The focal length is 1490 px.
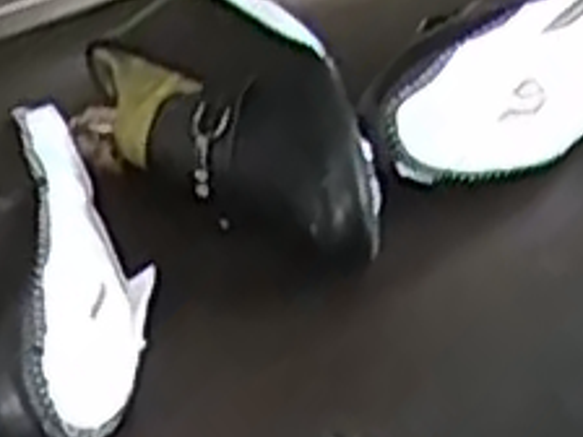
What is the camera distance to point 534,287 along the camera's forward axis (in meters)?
0.658

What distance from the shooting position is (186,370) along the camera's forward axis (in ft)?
2.045

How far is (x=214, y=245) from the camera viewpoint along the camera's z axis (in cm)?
71.7

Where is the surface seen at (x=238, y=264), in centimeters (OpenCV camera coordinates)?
(-2.5, 2.1, 70.5)

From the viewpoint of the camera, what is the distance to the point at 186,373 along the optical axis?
0.623 m

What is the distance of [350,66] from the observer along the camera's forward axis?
1082mm

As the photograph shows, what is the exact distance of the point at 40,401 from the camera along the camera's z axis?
531 mm

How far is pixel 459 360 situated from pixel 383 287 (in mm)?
58

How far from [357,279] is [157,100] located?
151 millimetres

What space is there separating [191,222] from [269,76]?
8.3cm

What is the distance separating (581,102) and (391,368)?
0.251 meters

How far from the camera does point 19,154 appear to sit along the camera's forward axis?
0.649 meters

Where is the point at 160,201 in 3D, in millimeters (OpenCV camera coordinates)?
(-64, -8, 739)

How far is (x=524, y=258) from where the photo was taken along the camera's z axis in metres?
0.675

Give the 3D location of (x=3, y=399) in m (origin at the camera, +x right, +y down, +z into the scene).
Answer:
(-0.100, 0.063, 0.531)

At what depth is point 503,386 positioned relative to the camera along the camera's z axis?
1.997 ft

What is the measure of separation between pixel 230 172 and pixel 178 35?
110 millimetres

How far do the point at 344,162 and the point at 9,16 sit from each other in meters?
0.310
